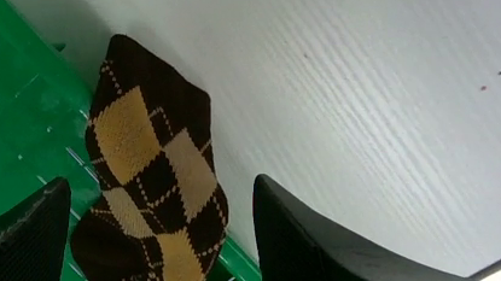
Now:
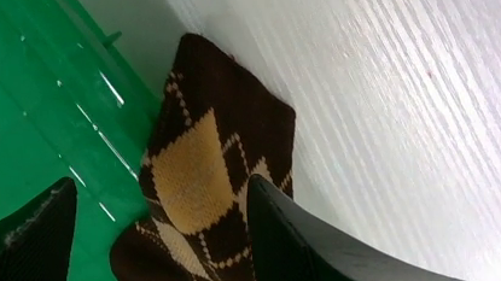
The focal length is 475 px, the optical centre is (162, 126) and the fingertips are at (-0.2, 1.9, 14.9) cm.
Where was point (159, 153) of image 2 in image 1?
[99, 114]
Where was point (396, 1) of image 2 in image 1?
[272, 4]
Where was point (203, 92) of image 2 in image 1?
[130, 73]
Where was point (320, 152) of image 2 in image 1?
[234, 128]
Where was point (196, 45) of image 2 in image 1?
[122, 41]
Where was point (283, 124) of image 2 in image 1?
[200, 105]
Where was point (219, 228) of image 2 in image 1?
[150, 169]
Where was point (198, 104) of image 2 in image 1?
[127, 81]
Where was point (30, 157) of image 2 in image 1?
out of view
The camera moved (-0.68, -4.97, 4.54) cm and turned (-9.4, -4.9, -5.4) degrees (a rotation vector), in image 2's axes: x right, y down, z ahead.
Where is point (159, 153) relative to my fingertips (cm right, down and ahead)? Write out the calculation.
Same point in image 1: (99, 114)
Lens distortion: small
With the camera's turn undone = (99, 114) rotated by (9.4, 4.9, 5.4) degrees = (144, 31)
Parallax in y = 31 - 153 = -122 px
Pixels from centre = 31 - 126 = -95 px
Depth = (focal length · move down - pixels from centre · move ahead) / parallax = (475 · (-4.97) - (-95) · 4.54) / (-122) = (-2360.75 - (-431.3)) / (-122) = -1929.45 / (-122) = 15.8 cm
Right of the camera = (x - centre x) · depth / focal length = (159 - 162) · 15.8 / 475 = -0.1 cm
Down from the camera = (y - centre y) · depth / focal length = (153 - 126) · 15.8 / 475 = 0.9 cm
Offset = (right, down, depth) - fingertips = (-0.1, 0.9, 15.8) - (-0.2, 1.9, 14.9) = (0.1, -1.0, 0.9) cm
Would the fingertips close on that exact spot? maybe
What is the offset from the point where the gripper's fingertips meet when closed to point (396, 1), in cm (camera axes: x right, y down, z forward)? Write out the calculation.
Same point in image 1: (272, 4)
Lens distortion: small
With the camera's turn undone = (272, 4) rotated by (9.4, 4.9, 5.4) degrees = (339, -74)
Parallax in y = -74 - 1 = -75 px
Pixels from centre = -74 - 126 = -200 px
Depth = (focal length · move down - pixels from centre · move ahead) / parallax = (475 · (-4.97) - (-200) · 4.54) / (-75) = (-2360.75 - (-908)) / (-75) = -1452.75 / (-75) = 19.4 cm
Right of the camera = (x - centre x) · depth / focal length = (396 - 162) · 19.4 / 475 = 9.6 cm
Down from the camera = (y - centre y) · depth / focal length = (1 - 126) · 19.4 / 475 = -5.1 cm
Offset = (right, down, depth) - fingertips = (9.6, -5.1, 19.4) - (-0.2, 1.9, 14.9) = (9.8, -7.0, 4.5) cm
Would the fingertips close on that exact spot? no
